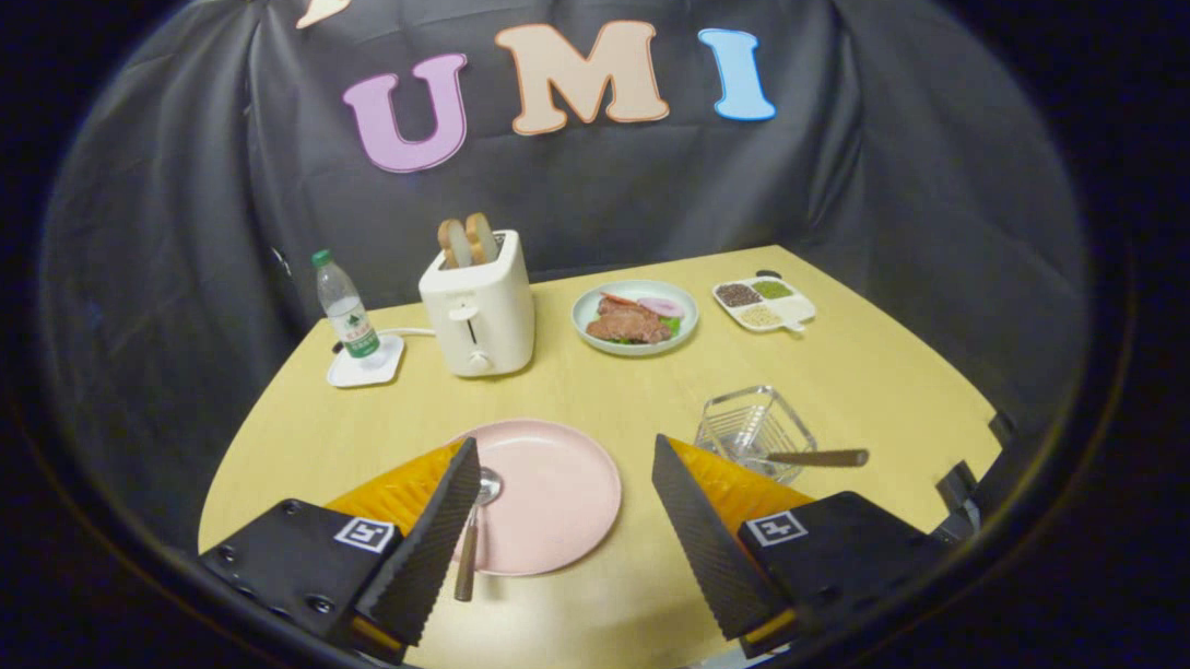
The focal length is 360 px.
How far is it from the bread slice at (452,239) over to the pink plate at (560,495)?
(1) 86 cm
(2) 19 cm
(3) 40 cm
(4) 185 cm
3
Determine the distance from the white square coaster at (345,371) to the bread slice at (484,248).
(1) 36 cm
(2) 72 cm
1
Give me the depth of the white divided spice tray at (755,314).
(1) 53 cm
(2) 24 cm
1
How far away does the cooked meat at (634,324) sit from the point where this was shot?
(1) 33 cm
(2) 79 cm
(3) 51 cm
3
